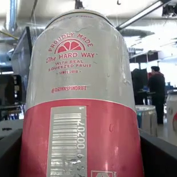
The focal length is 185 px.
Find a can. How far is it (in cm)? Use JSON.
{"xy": [81, 115], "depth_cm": 8.1}
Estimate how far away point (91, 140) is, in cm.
7.7
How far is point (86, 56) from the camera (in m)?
0.093
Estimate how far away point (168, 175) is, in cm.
7.2
